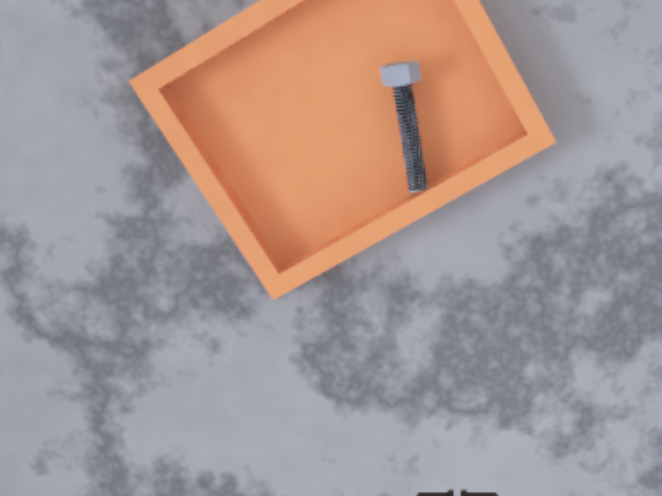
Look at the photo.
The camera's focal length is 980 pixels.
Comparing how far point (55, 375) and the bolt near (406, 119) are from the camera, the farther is point (55, 375).
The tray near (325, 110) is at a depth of 37.1 cm.
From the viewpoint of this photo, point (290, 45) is 36.6 cm away.
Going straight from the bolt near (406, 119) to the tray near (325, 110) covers 3.2 cm.
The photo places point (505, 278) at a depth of 38.4 cm.
